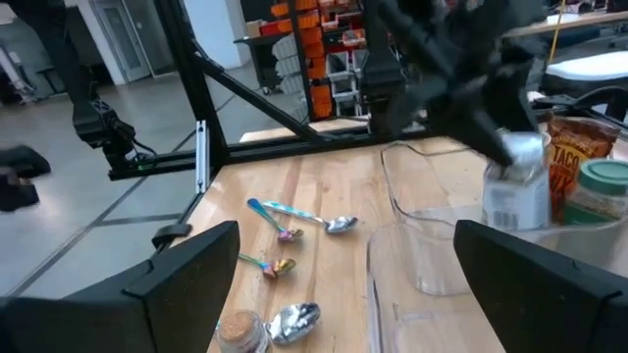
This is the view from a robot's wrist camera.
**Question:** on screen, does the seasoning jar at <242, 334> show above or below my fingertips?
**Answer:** Below.

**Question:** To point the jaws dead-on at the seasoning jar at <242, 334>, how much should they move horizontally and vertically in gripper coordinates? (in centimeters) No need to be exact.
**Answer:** left 7, then down 16

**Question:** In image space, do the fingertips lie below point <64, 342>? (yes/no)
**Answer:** No.

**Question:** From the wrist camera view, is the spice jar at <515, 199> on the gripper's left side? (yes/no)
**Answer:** No.

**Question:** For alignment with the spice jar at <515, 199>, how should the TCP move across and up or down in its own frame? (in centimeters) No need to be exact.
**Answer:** right 17, then down 6

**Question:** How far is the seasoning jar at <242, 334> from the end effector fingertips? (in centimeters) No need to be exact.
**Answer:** 20

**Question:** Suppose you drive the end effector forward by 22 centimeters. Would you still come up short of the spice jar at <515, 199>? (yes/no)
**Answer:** No.

